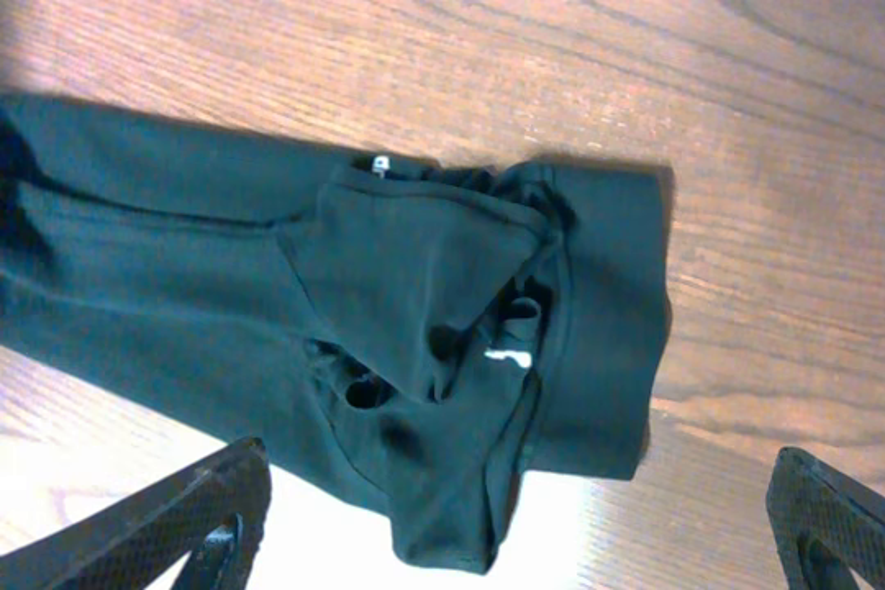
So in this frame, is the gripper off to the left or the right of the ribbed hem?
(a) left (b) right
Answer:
(a)
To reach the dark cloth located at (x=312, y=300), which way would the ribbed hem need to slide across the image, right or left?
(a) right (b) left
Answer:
(b)
